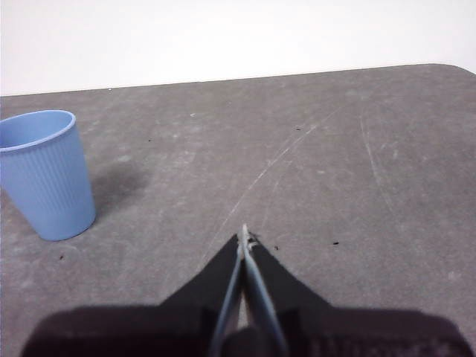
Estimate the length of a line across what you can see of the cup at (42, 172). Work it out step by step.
Actual size: about 12.5 cm
Endpoints: (30, 112), (56, 240)
Size in the image = sqrt((56 - 30)^2 + (240 - 112)^2) = 131 px
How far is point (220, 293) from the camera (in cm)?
8.5
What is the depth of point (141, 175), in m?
0.411
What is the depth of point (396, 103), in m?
0.544
